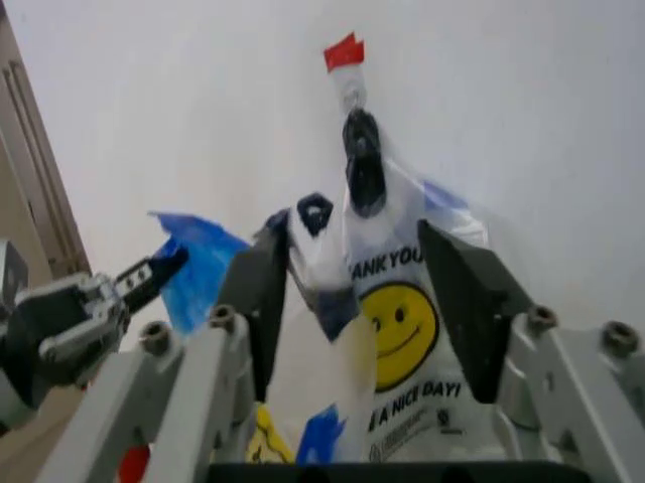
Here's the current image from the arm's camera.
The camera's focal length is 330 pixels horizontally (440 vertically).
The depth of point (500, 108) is 394 mm.
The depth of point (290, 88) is 505 mm.
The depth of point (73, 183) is 800 mm.
